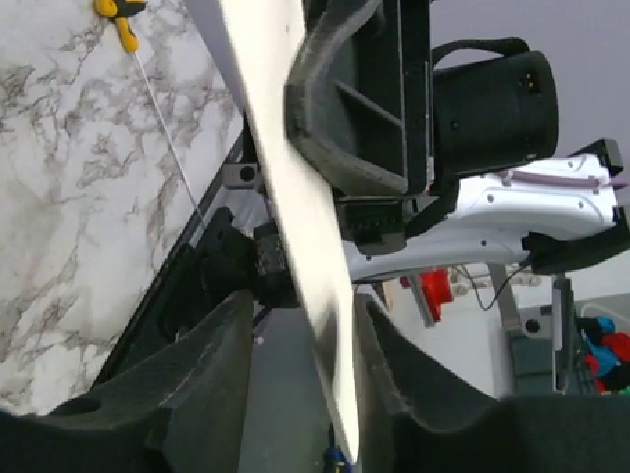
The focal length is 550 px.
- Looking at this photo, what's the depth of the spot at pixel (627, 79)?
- around 0.678 meters
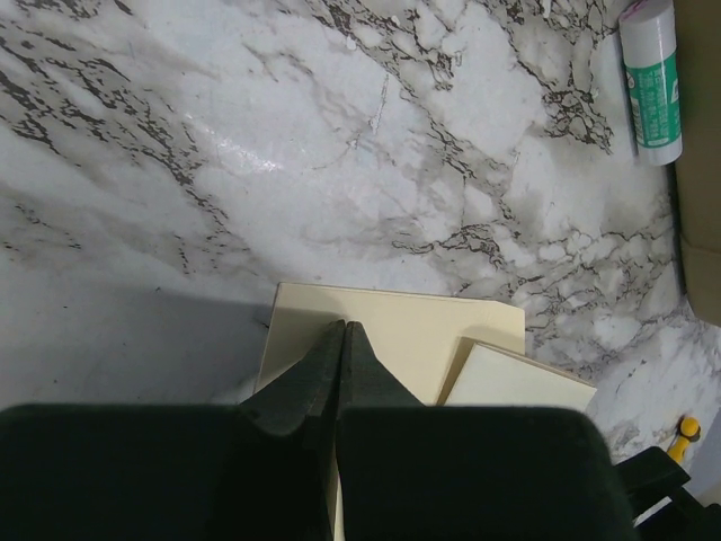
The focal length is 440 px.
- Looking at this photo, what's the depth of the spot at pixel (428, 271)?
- around 0.172 meters
